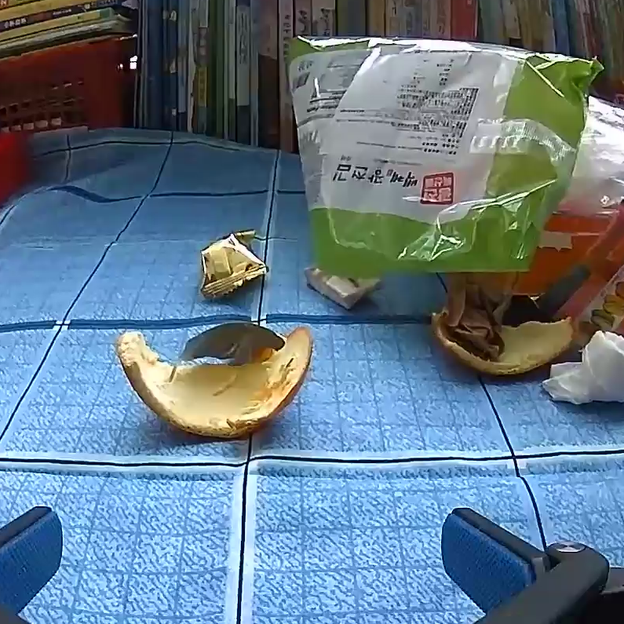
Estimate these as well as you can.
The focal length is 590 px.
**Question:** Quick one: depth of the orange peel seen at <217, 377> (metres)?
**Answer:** 0.258 metres.

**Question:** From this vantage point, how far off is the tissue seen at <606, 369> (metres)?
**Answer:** 0.238 metres.

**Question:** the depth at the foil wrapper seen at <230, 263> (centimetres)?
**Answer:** 32.7 centimetres.

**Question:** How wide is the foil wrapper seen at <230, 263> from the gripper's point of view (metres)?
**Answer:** 0.033 metres.

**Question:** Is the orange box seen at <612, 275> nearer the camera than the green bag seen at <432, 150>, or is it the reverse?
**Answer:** The orange box.

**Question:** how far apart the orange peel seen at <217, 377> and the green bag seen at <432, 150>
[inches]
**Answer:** 7.0 inches.

